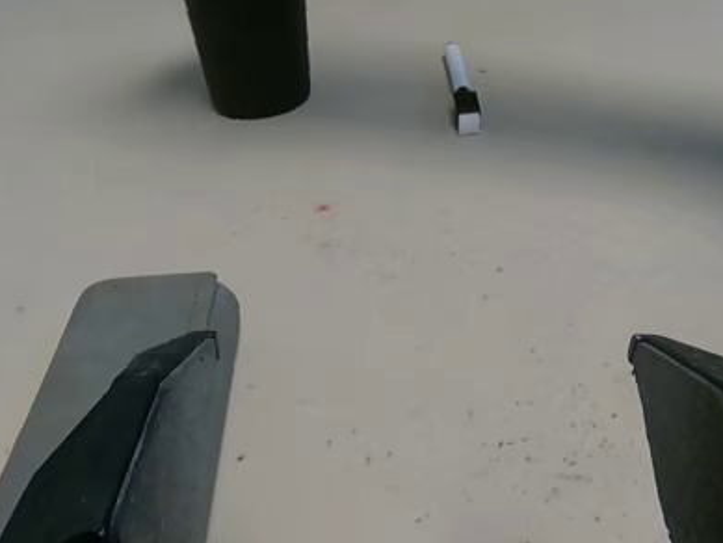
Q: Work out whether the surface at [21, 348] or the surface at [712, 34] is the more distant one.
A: The surface at [712, 34].
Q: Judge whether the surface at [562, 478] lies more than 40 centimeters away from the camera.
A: No.
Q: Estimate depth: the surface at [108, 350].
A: 22.7 centimeters.
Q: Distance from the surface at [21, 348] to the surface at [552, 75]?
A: 31.2 centimeters.
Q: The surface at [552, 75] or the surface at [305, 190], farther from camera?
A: The surface at [552, 75].
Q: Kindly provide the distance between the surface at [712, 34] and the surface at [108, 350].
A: 40.2 centimeters.
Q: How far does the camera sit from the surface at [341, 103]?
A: 41.5 centimeters.
